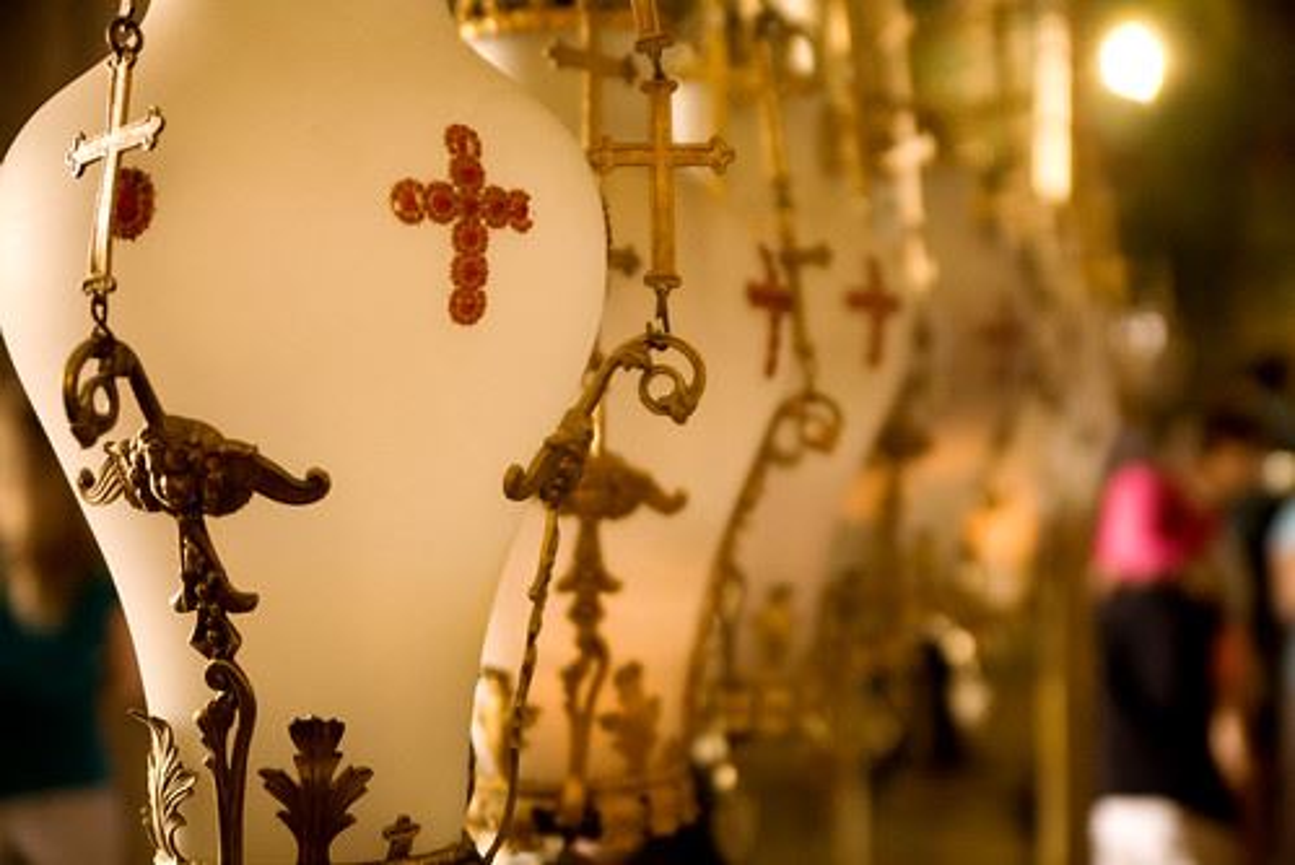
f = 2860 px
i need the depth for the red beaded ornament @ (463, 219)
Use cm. Approximately 108.9 cm.
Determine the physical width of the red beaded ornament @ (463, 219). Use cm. It's about 4.8 cm across.
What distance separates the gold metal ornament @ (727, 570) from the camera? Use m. Looks like 1.415 m.
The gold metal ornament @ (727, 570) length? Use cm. Roughly 18.4 cm.
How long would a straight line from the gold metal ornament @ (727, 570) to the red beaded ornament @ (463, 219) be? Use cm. Estimated: 37.5 cm.
